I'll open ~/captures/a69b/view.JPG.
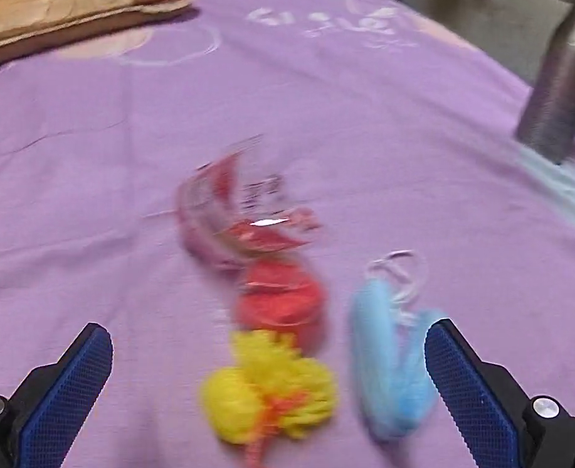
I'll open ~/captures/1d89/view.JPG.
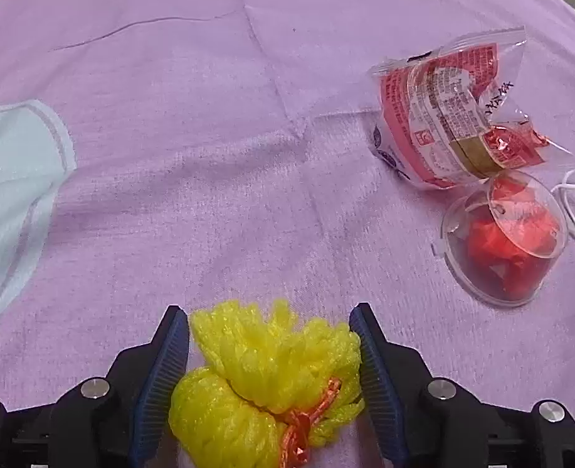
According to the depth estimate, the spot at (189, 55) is 209 mm from the camera.
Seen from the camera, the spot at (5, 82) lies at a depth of 187 mm.
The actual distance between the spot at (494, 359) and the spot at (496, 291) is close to 28 mm.
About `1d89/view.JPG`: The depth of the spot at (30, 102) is 178 mm.
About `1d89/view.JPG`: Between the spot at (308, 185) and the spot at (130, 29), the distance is 178 mm.
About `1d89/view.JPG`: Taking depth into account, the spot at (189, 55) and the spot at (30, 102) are 100 mm apart.
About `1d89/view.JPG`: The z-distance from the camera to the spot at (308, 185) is 162 mm.
